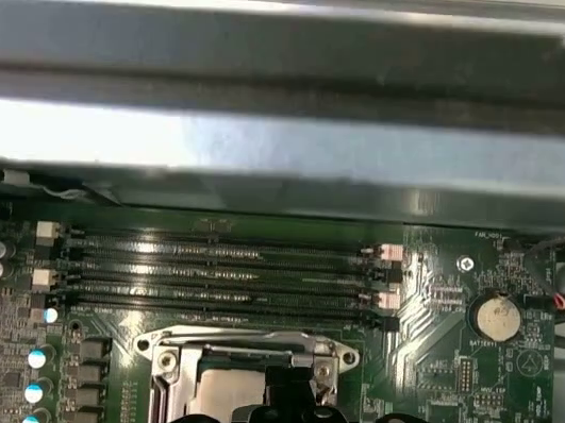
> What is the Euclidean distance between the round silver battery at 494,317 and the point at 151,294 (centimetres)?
About 15.5 cm.
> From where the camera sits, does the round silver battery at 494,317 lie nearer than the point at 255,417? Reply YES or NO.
NO.
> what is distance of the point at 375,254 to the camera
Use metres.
About 0.187 m.
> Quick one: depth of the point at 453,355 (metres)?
About 0.196 m.
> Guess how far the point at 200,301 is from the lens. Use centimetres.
About 19.0 cm.
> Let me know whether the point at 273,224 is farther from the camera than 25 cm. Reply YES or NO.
NO.
